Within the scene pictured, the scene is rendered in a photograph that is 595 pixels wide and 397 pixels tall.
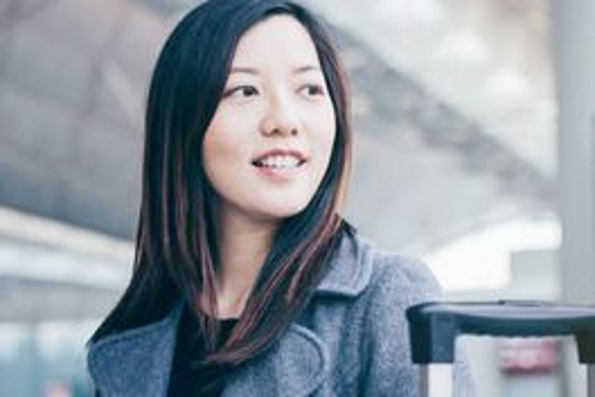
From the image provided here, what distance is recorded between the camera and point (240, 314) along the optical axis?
6.69 ft

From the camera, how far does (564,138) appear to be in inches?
430

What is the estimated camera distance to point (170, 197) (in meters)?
2.11

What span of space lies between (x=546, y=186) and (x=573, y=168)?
122 feet

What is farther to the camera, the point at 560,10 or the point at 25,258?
the point at 25,258

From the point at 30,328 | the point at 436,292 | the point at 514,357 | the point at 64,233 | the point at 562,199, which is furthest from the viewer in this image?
the point at 64,233

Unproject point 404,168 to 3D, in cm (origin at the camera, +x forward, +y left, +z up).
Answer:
(4999, -387, 108)

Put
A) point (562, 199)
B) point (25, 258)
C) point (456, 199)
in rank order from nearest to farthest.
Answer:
point (562, 199)
point (25, 258)
point (456, 199)

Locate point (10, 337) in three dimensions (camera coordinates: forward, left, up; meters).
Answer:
(37.34, 8.11, -3.90)

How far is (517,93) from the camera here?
31553mm

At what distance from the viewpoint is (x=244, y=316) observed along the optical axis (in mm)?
1958

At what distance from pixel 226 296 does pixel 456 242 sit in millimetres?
60540

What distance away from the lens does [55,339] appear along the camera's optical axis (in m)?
36.9

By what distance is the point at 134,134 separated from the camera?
3866cm

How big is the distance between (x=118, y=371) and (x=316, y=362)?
36 centimetres

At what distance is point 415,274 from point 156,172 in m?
0.44

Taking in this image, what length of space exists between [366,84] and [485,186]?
86.6 ft

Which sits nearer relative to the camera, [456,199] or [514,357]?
[514,357]

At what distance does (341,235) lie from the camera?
2056 millimetres

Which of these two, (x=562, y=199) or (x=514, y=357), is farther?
(x=514, y=357)

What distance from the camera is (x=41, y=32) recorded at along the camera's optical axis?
3134 cm

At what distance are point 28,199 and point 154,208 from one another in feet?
127

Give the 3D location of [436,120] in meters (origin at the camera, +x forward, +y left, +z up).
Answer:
(32.89, -3.28, 1.84)
